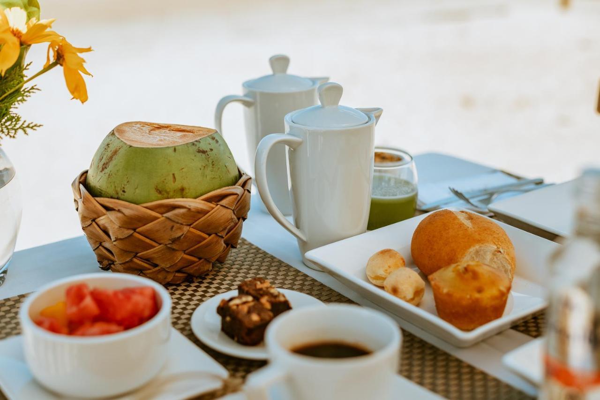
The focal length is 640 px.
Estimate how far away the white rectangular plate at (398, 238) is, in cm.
86.0
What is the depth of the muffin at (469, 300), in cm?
72.5
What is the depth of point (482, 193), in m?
1.197
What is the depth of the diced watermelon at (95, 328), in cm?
59.1
